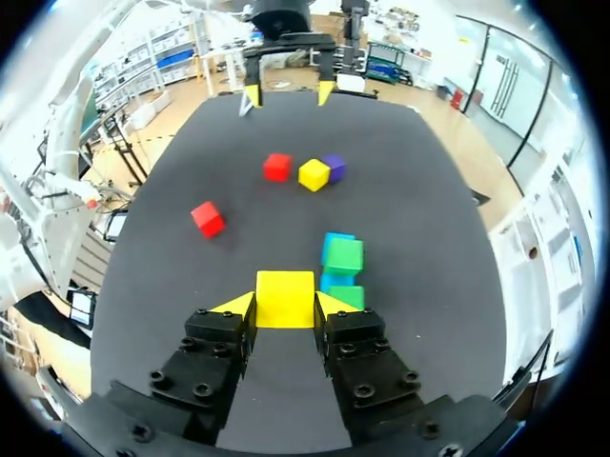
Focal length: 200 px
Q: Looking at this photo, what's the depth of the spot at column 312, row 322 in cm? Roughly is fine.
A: 9 centimeters
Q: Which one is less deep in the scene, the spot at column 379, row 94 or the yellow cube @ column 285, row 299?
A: the yellow cube @ column 285, row 299
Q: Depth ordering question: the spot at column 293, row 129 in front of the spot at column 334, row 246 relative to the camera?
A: nope
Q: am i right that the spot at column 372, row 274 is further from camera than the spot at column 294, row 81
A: nope
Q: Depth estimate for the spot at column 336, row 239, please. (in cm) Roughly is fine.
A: 19 centimeters
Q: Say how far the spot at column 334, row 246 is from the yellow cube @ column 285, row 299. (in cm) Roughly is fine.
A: 9 centimeters
